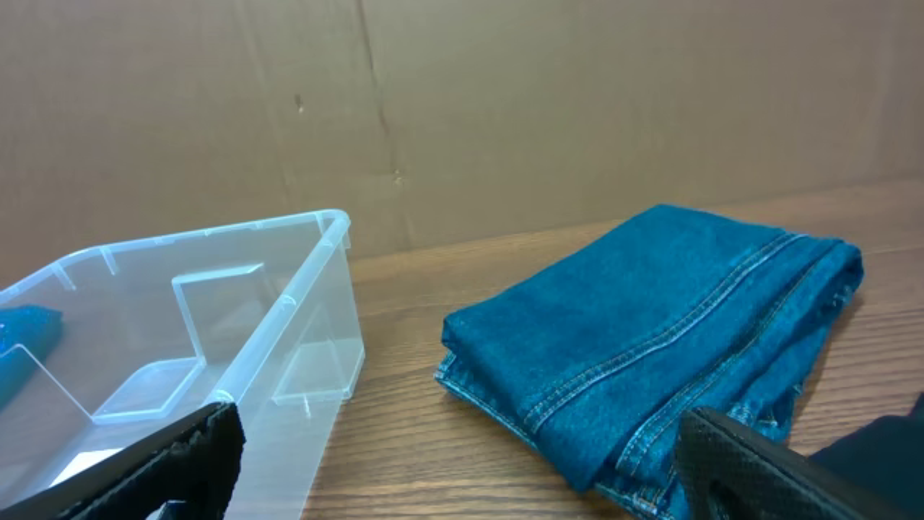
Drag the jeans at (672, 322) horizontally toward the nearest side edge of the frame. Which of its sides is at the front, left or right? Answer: right
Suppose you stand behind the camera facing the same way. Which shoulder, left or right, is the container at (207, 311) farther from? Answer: right
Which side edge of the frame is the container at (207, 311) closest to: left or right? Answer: left
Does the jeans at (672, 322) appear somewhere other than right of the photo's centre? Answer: no
